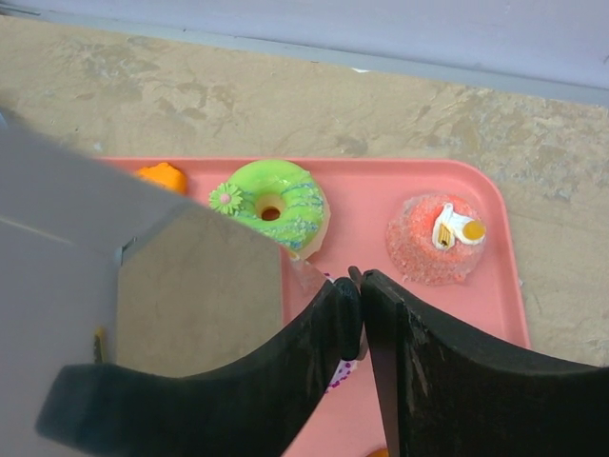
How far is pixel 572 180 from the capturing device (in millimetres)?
281

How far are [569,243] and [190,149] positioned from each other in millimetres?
255

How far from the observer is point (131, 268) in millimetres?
221

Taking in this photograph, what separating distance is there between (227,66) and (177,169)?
0.335 feet

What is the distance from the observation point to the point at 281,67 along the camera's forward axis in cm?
31.8

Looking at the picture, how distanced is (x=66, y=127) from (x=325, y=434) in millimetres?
276

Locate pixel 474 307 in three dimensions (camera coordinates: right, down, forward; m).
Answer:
(0.098, 0.046, 0.244)

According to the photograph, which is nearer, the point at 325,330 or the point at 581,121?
the point at 325,330

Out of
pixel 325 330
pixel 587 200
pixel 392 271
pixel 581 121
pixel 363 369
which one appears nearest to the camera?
pixel 325 330

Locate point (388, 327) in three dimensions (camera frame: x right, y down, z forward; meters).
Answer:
(0.022, 0.026, 0.111)

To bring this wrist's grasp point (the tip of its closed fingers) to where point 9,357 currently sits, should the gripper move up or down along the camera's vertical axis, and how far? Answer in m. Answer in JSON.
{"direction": "down", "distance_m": 0.047}

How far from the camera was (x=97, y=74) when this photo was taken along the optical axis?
317 millimetres

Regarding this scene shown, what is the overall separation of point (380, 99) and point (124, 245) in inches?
8.03

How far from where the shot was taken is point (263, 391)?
7.8 centimetres

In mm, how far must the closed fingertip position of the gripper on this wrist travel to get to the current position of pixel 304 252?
89

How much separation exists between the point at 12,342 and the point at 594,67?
0.424 m

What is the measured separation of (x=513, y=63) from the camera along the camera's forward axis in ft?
1.085

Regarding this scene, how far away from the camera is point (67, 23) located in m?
0.350

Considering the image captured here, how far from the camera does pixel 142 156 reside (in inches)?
11.31

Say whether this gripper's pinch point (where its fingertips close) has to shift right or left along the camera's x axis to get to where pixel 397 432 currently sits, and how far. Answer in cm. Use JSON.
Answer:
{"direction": "right", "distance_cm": 3.3}

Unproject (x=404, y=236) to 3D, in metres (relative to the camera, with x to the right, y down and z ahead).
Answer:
(0.058, 0.005, 0.243)

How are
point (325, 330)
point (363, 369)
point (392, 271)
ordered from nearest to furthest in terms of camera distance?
point (325, 330) < point (363, 369) < point (392, 271)

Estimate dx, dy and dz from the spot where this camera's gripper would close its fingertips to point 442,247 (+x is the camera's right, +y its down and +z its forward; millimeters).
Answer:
(84, -8, 78)

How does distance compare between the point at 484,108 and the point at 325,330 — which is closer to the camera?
the point at 325,330

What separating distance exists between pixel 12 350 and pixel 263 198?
0.500ft

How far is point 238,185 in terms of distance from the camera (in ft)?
0.792
